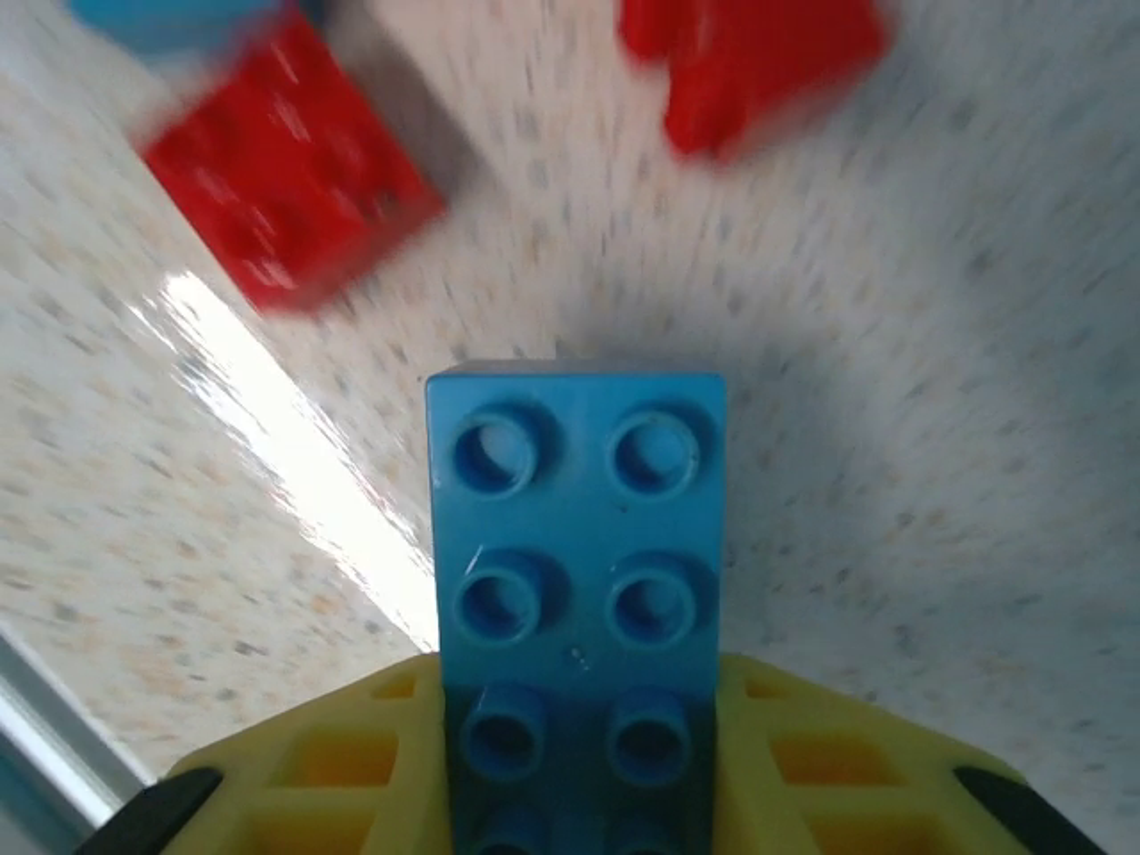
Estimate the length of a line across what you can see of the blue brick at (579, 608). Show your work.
Actual size ≈ 3.0 cm
Endpoints: (439, 608), (718, 608)
Size in pixels = 718 − 439 = 279 px
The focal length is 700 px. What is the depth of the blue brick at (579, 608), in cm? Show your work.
Distance = focal length × actual size ÷ size in pixels = 700 × 3.0 ÷ 279 = 7.5 cm
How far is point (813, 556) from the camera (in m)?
0.121
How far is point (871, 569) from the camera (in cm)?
12.1
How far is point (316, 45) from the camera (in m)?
0.098
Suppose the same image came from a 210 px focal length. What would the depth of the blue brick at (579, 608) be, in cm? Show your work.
Distance = focal length × actual size ÷ size in pixels = 210 × 3.0 ÷ 279 = 2.3 cm
